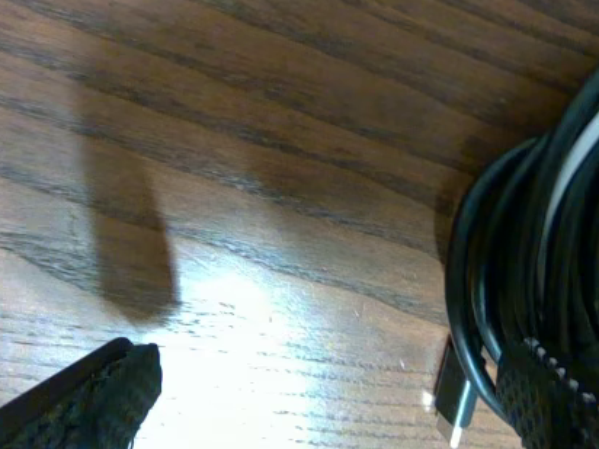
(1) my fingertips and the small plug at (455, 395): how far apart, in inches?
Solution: 1.8
